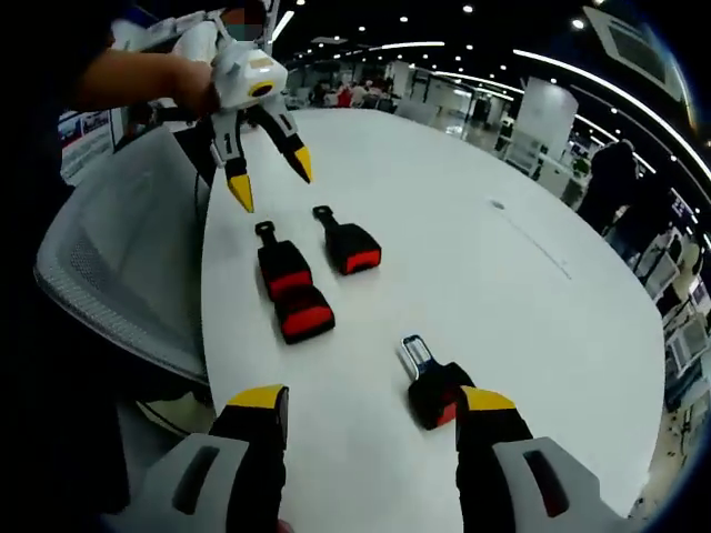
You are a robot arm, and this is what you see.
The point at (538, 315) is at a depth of 266 millimetres.
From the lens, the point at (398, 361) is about 211 millimetres away.
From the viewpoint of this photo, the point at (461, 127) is 4046 millimetres away.
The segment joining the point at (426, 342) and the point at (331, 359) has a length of 96 millimetres.
